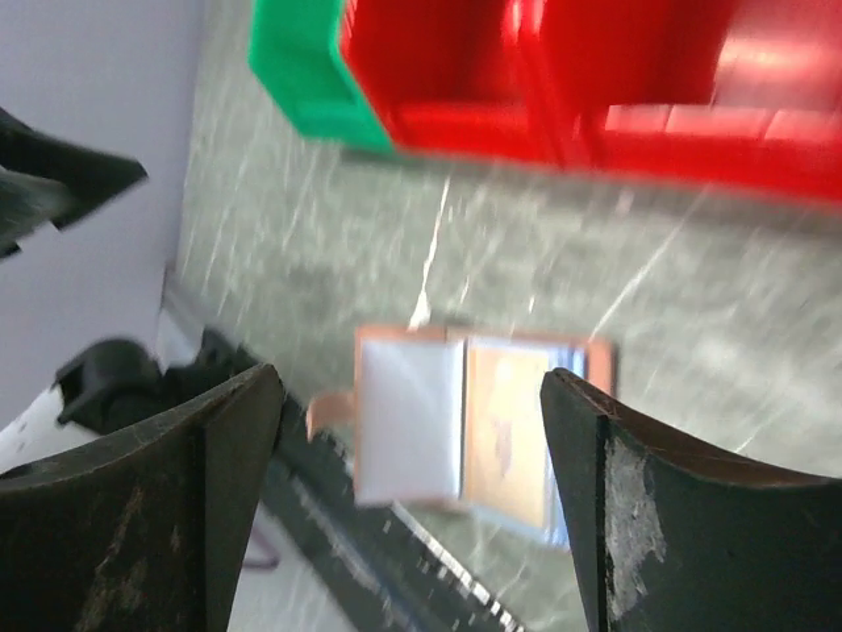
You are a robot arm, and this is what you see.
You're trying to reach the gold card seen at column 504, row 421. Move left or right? right
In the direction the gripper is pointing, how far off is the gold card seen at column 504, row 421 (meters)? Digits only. 0.044
